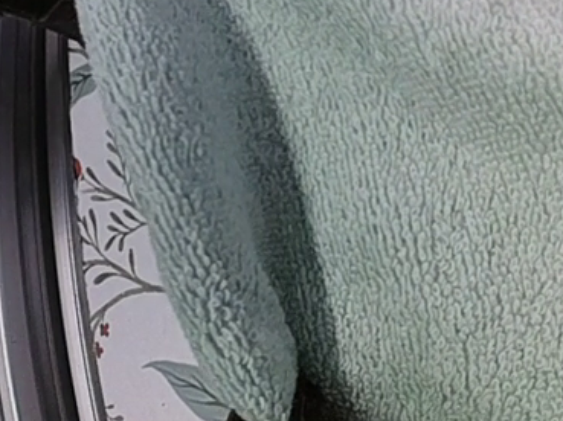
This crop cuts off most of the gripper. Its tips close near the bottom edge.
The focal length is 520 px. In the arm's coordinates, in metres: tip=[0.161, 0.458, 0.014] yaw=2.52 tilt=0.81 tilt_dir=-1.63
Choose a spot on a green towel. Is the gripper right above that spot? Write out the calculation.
Green towel: pixel (429, 80)
Where the gripper would land: (288, 403)
Error right in the picture: about 0.033 m
Error up in the picture: about 0.060 m
Picture right, in the arm's axes = (cos(yaw), sin(yaw)) = (cos(2.52), sin(2.52)) = (-0.813, 0.582)
Picture up, in the arm's axes = (-sin(yaw), cos(yaw)) = (-0.582, -0.813)
Move = error right * picture right + error up * picture up = 0.033 * (-0.813, 0.582) + 0.060 * (-0.582, -0.813) = (-0.062, -0.030) m
Goal = tip + move = (0.161, 0.458) + (-0.062, -0.030) = (0.099, 0.428) m
Distance to move = sqrt((-0.062)^2 + (-0.030)^2) = 0.069 m
Lined up (within 0.02 m)? 0.069 >= 0.02, so no
